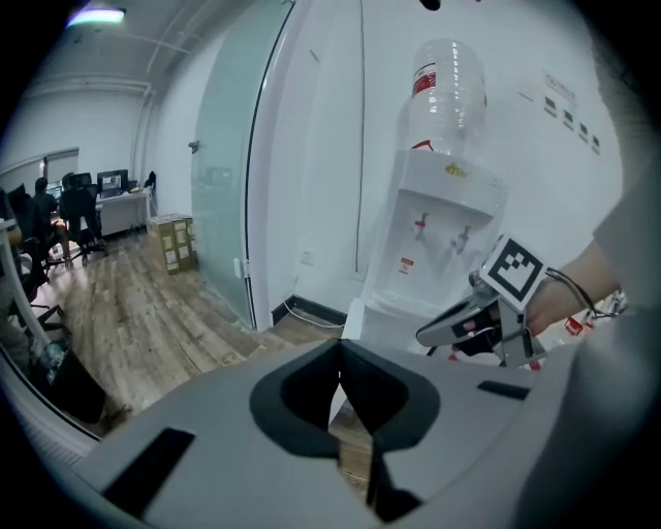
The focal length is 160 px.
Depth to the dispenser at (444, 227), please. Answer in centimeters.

34.4 centimeters

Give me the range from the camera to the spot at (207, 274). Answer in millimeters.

1027 millimeters

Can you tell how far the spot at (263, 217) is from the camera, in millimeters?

578 millimeters

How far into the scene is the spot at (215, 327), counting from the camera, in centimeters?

71.1 centimeters

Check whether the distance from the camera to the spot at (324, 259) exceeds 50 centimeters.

yes

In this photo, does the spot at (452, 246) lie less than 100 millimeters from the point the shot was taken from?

no

